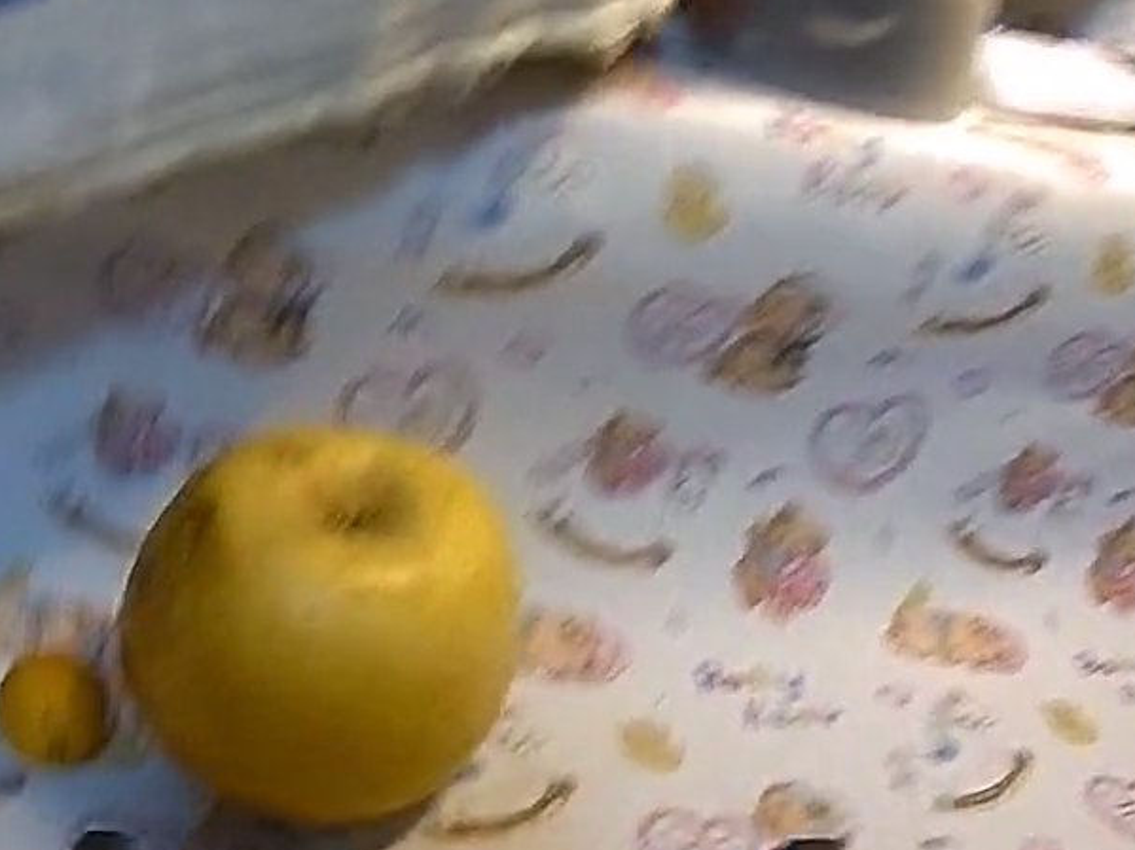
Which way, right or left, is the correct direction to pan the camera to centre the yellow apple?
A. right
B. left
B.
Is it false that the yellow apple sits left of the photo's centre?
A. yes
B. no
B.
